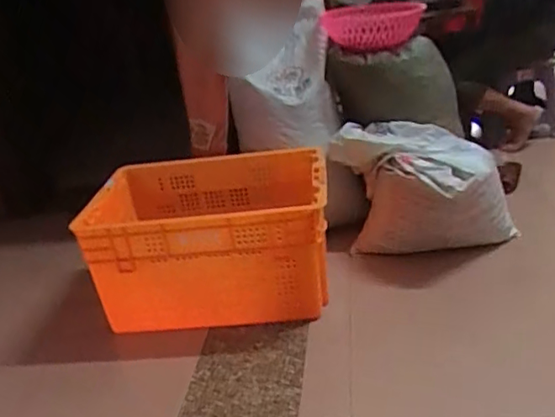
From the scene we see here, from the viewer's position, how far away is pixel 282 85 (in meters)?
1.446

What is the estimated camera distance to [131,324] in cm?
137.6

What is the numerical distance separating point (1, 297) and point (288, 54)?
1.215 m

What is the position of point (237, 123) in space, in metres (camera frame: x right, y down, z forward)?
(-0.114, -0.243, 1.571)

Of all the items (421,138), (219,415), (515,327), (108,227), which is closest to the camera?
(219,415)

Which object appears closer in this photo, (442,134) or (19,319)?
(442,134)

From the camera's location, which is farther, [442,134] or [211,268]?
[442,134]

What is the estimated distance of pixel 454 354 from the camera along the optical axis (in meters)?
1.379

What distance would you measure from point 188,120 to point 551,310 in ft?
3.597

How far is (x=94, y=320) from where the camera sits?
1.823 metres

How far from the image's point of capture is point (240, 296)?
4.323 ft

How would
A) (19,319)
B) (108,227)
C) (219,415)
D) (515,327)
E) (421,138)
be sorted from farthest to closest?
(19,319), (421,138), (515,327), (108,227), (219,415)

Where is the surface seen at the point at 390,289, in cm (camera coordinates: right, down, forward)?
(29.9, 21.5, 146.0)

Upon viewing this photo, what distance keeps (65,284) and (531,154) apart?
7.222 feet

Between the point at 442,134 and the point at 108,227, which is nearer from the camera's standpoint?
the point at 108,227

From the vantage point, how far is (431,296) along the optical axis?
1420 mm

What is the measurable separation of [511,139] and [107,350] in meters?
1.962

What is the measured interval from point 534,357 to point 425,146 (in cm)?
64.4

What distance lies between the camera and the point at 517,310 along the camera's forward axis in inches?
56.50

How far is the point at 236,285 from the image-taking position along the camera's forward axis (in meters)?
1.305

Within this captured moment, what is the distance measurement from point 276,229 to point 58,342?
0.934 m

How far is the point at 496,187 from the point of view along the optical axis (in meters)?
1.467

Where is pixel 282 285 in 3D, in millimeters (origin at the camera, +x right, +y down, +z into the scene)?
(11, 180, 1291)
